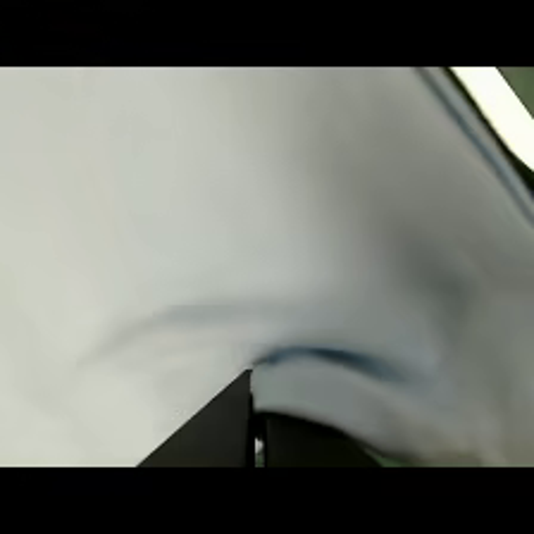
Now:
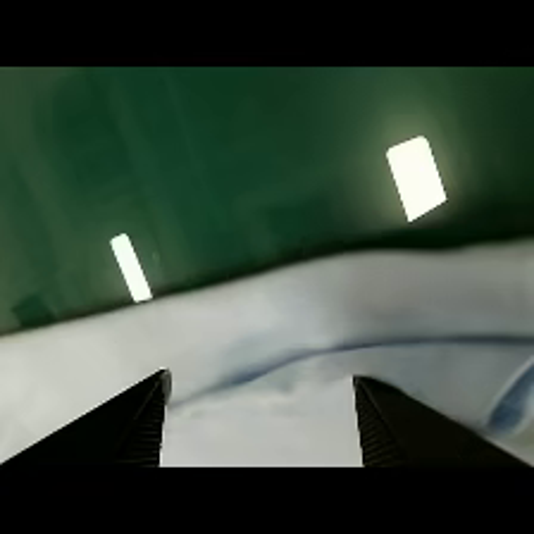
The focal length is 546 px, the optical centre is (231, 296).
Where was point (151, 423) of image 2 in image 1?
on the gripper
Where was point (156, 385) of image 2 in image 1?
on the gripper
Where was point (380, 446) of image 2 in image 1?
on the gripper
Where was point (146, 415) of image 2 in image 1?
on the gripper
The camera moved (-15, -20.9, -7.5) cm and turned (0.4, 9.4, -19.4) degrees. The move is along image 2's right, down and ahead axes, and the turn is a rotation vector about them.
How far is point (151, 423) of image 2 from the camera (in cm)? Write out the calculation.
Same point in image 1: it moves with the camera, so can't triangulate
Depth ≈ 17.6 cm
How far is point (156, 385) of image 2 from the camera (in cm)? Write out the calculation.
Same point in image 1: it moves with the camera, so can't triangulate
Depth ≈ 18.1 cm
